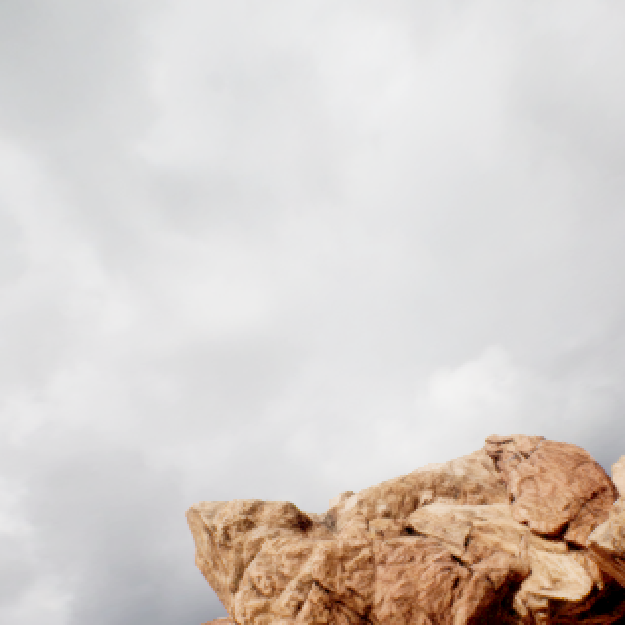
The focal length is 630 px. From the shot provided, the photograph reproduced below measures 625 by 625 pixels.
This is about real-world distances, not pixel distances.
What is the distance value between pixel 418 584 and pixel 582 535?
1840 centimetres

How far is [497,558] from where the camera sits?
54278 millimetres

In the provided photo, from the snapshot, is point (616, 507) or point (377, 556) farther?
point (377, 556)

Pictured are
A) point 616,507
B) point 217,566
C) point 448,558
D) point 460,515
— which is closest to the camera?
point 616,507

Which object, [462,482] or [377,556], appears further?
[462,482]

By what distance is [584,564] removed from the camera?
54428 millimetres

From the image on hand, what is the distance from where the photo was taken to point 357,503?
215 ft

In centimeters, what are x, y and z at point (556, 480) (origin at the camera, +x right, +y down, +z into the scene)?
(2547, 1774, 6123)

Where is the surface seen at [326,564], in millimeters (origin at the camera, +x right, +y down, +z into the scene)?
(1130, 21622, 50326)

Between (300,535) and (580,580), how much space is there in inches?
1096

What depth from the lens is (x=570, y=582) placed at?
53119 millimetres

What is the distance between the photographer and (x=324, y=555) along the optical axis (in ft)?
167

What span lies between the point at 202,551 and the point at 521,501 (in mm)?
35824

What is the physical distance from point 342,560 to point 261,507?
1504 cm

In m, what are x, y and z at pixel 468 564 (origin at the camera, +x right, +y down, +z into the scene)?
(14.16, 23.26, 53.02)

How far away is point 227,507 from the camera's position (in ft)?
211

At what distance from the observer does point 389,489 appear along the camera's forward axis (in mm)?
65789

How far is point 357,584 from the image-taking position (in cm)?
4943

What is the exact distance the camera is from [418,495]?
65.5 meters

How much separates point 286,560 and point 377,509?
45.6ft

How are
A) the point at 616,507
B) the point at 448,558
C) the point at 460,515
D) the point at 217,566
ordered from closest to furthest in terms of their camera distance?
the point at 616,507
the point at 448,558
the point at 460,515
the point at 217,566

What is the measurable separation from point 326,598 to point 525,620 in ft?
59.6
